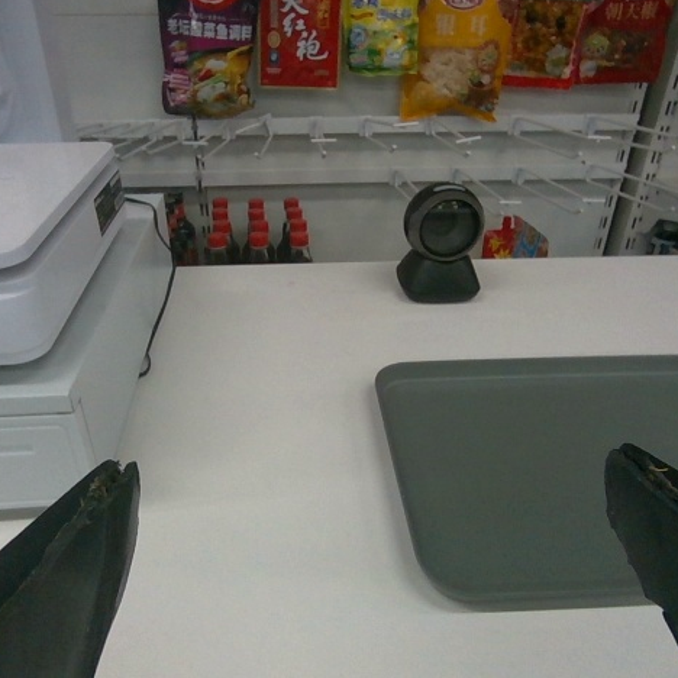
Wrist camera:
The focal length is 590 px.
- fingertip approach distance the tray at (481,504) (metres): 0.222
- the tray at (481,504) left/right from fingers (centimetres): right: 10.9
